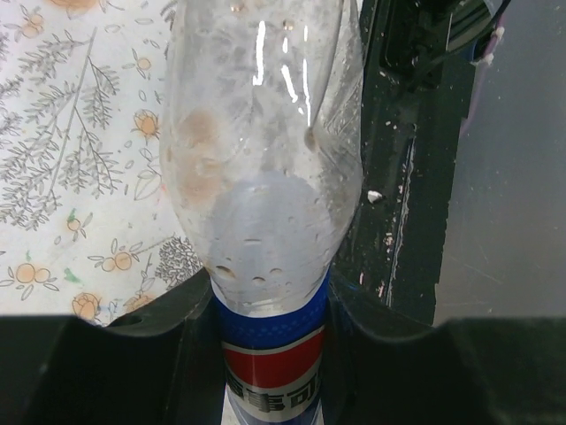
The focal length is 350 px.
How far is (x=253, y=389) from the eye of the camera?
0.323 ft

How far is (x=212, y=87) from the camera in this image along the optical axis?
0.07 meters

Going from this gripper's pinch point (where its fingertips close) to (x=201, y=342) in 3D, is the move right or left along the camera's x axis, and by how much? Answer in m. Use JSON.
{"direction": "left", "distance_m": 0.017}

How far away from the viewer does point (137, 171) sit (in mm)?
258

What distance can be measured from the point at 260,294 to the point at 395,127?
308 mm

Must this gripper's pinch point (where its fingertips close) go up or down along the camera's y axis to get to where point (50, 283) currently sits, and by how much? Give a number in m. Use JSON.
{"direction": "down", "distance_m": 0.028}

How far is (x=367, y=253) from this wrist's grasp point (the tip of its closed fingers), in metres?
0.19

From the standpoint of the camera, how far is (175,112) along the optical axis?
7.4 centimetres

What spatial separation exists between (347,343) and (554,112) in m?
0.50

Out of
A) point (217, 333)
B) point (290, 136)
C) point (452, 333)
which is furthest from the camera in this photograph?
point (217, 333)

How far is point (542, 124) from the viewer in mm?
409

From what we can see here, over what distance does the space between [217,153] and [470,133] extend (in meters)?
0.38

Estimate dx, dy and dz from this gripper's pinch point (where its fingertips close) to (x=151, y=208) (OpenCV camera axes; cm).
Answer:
(-9.2, -2.3, 11.0)

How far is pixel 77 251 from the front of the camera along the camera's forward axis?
0.790ft

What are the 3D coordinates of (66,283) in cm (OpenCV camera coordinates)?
(-14.5, 4.7, 23.7)

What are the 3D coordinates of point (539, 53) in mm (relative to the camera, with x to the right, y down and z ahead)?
(322, -197, 418)

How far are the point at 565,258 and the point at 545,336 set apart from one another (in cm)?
48.7

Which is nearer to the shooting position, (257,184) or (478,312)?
(257,184)

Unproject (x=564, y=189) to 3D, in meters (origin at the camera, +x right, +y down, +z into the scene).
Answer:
(0.347, -0.031, 0.412)

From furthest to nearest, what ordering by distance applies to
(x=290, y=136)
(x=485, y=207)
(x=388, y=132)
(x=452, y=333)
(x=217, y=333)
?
(x=485, y=207), (x=388, y=132), (x=217, y=333), (x=290, y=136), (x=452, y=333)

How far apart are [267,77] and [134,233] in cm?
21.7

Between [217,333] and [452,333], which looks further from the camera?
[217,333]

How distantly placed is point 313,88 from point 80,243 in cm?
23.1

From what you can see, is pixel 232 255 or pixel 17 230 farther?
pixel 17 230

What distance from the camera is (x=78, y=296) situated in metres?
0.24

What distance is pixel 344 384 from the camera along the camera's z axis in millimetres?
70

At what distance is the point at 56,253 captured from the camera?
0.24 meters
